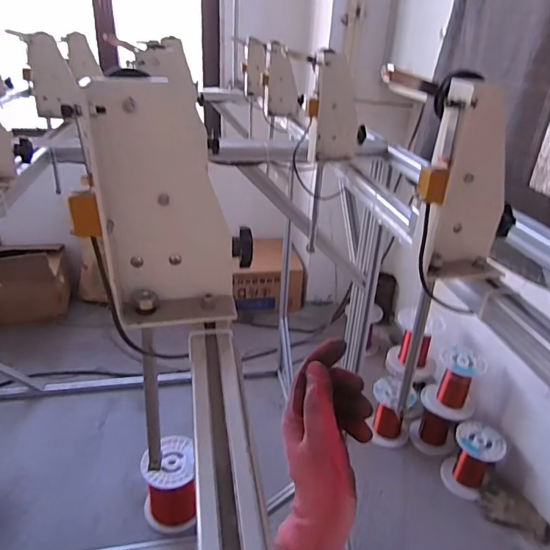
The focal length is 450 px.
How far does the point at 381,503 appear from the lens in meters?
1.639

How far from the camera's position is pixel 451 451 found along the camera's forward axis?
171.1 centimetres

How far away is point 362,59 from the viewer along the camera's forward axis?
2.030 metres

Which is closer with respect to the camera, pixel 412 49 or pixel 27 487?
pixel 27 487

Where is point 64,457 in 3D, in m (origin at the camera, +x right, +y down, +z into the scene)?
(-0.785, 0.681, 1.668)

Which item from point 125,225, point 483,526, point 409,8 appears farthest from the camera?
point 409,8

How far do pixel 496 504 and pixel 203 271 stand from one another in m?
1.666

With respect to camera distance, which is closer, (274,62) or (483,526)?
(274,62)

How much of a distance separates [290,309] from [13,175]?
2.085 metres

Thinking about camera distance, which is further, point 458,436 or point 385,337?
point 385,337

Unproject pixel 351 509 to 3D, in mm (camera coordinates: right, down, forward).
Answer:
(59, 182, 346)

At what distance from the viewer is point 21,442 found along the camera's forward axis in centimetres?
173.5

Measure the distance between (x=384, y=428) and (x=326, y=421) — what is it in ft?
5.378

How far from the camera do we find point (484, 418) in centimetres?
169.7

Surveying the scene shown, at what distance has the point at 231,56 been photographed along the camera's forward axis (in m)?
2.298

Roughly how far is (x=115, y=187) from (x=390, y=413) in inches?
69.02

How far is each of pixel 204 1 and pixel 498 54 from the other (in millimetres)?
1697

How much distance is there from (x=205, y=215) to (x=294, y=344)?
1.856 meters

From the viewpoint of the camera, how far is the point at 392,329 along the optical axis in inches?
92.91

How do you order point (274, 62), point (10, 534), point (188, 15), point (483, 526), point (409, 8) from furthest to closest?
point (188, 15) > point (409, 8) > point (483, 526) > point (10, 534) > point (274, 62)

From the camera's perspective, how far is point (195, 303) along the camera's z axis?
355 mm

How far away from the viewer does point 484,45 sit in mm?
1147

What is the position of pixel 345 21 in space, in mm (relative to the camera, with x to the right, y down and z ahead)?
(307, -1106, 1955)
